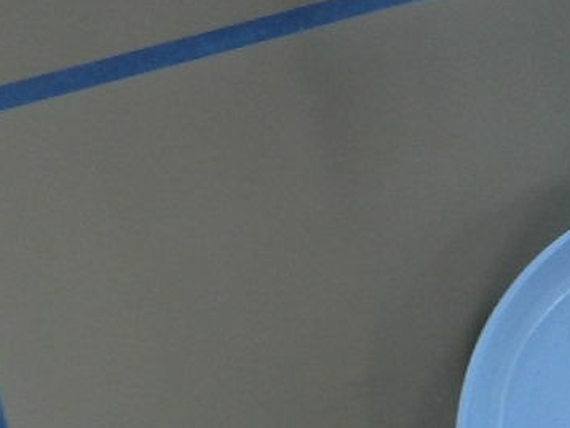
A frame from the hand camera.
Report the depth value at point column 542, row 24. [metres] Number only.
0.324
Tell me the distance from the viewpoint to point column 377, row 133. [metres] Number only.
0.312
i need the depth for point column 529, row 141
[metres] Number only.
0.321
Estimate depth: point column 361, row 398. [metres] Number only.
0.305
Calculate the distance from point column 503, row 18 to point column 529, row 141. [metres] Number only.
0.053
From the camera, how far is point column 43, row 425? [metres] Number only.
0.286
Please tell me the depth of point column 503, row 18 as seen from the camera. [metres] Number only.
0.322
